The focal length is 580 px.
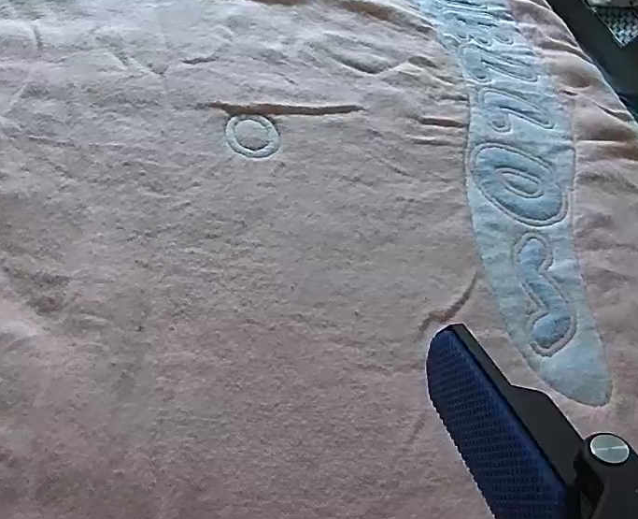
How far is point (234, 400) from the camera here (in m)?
0.19

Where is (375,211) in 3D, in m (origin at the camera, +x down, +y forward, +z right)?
(-0.021, 0.259, 0.026)

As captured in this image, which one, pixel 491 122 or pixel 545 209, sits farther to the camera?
pixel 491 122

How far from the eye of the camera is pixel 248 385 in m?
0.20

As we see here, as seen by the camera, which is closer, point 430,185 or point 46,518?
point 46,518

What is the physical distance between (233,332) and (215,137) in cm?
9.9

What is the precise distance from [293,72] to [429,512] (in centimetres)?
22.9

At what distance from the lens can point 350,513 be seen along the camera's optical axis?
0.591ft

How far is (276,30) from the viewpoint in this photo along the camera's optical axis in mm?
324

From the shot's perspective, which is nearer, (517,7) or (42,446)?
(42,446)

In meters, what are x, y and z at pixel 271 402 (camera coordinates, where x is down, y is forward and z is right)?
(0.050, 0.196, -0.015)

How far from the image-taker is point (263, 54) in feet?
1.00

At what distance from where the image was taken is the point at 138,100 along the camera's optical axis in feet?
0.86

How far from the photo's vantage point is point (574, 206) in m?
0.30

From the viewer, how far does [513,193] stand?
291 mm

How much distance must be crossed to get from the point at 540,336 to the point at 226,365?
0.14 metres

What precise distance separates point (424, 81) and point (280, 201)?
0.14 meters

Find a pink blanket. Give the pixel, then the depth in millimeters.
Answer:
(157, 133), 252 millimeters
